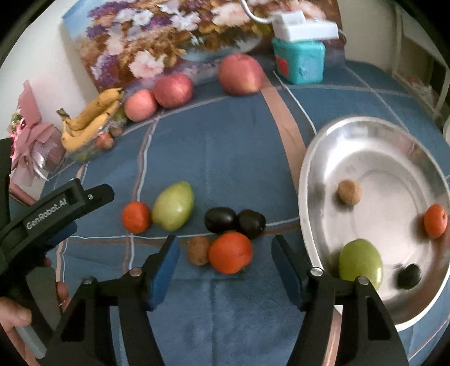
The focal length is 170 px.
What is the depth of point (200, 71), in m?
0.292
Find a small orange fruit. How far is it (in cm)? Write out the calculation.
Pixel: (232, 250)
Edge pixels: (212, 266), (249, 239)
Size in the image = √((249 - 212)² + (266 - 239)²) = 46 px
Physical size ≈ 3.6 cm
Depth = focal length × physical size / size in the image = 170 × 3.6 / 46 = 13.3 cm
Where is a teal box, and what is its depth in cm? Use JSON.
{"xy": [300, 61], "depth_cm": 20.1}
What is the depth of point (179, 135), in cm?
24.3
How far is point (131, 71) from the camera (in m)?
0.269
